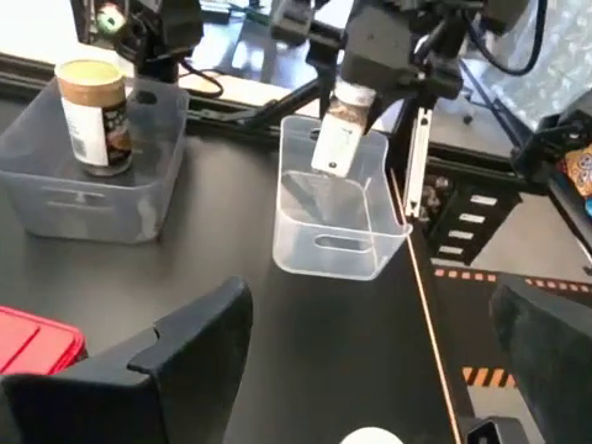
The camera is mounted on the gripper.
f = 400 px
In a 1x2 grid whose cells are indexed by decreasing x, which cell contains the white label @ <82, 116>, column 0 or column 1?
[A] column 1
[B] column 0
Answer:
A
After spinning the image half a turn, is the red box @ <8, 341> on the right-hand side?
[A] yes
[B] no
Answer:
A
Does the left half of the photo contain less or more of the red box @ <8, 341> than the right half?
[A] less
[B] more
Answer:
B
